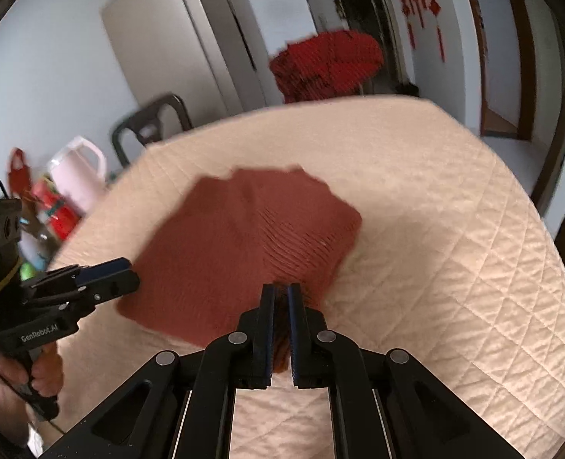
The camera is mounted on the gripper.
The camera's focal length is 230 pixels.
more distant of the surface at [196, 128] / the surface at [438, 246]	surface at [196, 128]
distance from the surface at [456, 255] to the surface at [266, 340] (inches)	5.9
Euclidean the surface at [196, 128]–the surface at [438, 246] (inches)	44.6
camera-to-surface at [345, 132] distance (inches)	13.2
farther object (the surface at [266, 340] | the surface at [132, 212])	surface at [132, 212]
